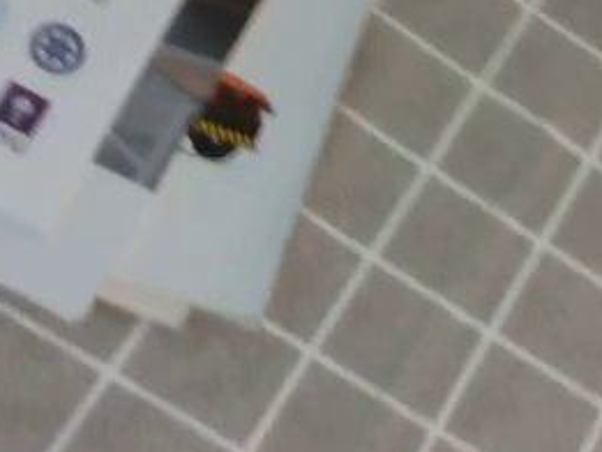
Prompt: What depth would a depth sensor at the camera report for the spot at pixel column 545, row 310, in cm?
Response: approximately 46.6 cm

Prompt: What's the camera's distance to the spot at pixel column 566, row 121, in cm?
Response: approximately 48.8 cm

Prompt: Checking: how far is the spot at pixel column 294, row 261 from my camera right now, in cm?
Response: approximately 44.7 cm

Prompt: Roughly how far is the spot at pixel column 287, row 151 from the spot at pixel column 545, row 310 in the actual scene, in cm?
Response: approximately 10.3 cm

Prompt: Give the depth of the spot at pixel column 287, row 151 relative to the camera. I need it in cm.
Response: approximately 44.9 cm

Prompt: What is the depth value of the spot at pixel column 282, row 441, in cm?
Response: approximately 43.0 cm

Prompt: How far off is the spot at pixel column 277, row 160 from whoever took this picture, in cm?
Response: approximately 44.7 cm

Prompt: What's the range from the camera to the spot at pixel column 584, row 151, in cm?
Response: approximately 48.7 cm

